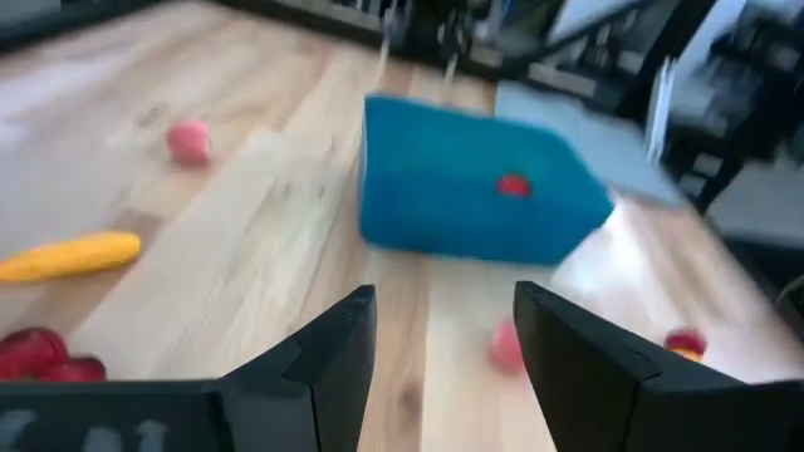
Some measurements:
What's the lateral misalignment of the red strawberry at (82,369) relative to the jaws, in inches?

5.9 inches left.

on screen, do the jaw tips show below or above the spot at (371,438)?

Above.

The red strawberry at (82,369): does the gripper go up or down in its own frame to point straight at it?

Down.

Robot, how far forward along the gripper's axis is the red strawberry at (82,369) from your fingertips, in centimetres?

4.5 centimetres.

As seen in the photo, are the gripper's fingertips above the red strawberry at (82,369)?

Yes.

